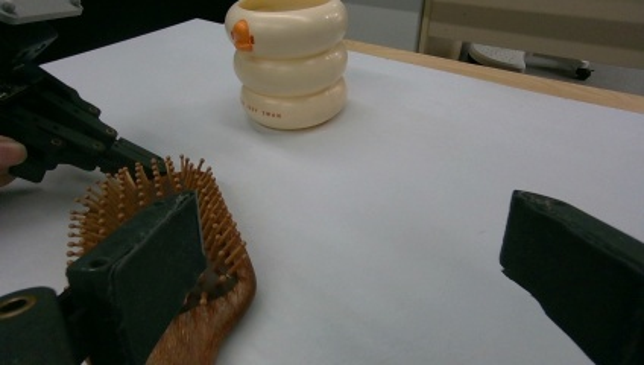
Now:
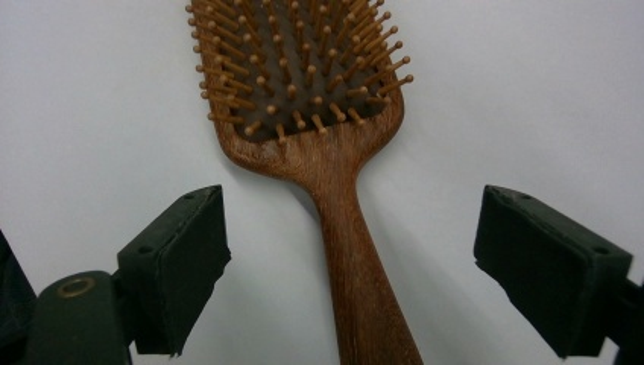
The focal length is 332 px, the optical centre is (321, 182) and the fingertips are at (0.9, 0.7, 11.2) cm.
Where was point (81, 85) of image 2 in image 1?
out of view
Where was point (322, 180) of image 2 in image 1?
[176, 363]
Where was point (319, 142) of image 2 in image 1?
[176, 328]
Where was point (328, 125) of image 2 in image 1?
[186, 311]
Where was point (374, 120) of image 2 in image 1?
[226, 297]
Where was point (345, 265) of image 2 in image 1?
out of view
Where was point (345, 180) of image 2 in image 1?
[198, 358]
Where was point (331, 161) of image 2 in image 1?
[185, 344]
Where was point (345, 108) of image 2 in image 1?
[198, 294]
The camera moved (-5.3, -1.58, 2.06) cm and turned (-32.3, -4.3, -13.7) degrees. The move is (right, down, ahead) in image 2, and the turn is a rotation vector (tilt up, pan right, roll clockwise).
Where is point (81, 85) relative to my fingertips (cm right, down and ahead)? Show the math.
Same point in image 1: out of view, so can't triangulate
Depth ~ 15.7 cm
Right of the camera ~ -11.5 cm
Down from the camera ~ -4.6 cm
Offset = (right, down, depth) - fingertips = (-11.5, -4.6, 15.7) - (0.9, 0.7, 11.2) = (-12.4, -5.3, 4.5) cm
Would the fingertips close on that exact spot? no
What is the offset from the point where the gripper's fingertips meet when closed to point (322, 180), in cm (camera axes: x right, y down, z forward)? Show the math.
Same point in image 1: (176, 363)
Lens distortion: small
With the camera's turn undone = (176, 363) rotated by (32.3, 4.3, 13.7) degrees = (205, 129)
Shift in x = 205 - 322 = -117 px
Pixels from centre = 205 - 321 = -116 px
Depth = (focal length * move right - pixels from centre * move ahead) / shift = (332 * (-5.3) - (-116) * 2.06) / (-117) = (-1759.6 - (-238.96)) / (-117) = -1520.64 / (-117) = 13.0 cm
Right of the camera = (x - centre x) * depth / focal length = (322 - 321) * 13.0 / 332 = 0.0 cm
Down from the camera = (y - centre y) * depth / focal length = (180 - 182) * 13.0 / 332 = -0.1 cm
Offset = (right, down, depth) - fingertips = (0.0, -0.1, 13.0) - (0.9, 0.7, 11.2) = (-0.9, -0.8, 1.8) cm
Would the fingertips close on that exact spot? no
